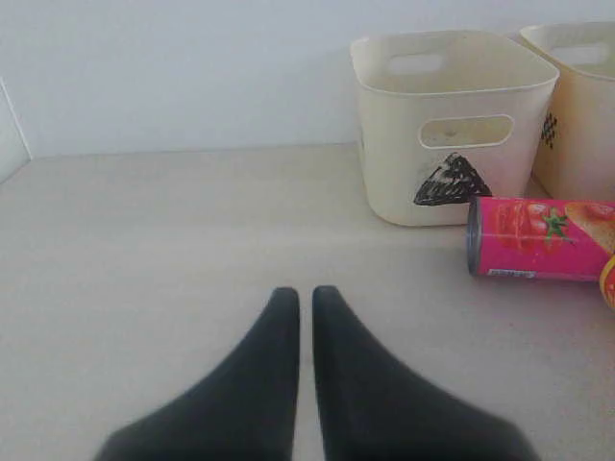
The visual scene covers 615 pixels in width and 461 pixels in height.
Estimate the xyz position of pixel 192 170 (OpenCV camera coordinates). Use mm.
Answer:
(-154, -53, 647)

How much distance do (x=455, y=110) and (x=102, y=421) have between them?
1.167ft

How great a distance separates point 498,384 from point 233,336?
19.4 cm

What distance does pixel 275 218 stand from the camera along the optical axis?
1.716 feet

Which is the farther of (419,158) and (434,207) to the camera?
(434,207)

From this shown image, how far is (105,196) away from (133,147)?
0.476 ft

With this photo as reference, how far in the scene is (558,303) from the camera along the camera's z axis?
383 millimetres

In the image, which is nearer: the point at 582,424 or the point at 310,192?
the point at 582,424

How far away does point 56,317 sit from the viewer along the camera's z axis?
0.405m

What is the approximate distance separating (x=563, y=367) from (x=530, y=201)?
0.418 feet

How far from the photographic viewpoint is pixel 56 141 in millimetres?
719

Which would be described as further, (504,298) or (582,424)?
(504,298)

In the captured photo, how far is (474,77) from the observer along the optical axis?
1.976 feet

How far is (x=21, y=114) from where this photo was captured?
699 mm

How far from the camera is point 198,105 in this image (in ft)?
2.220

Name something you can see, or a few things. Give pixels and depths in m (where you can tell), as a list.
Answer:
- triangle bin (451, 125)
- pink tube (538, 238): 0.360 m

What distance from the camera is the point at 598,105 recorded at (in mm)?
419

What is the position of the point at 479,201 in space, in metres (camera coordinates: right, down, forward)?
(0.145, -0.007, 0.396)
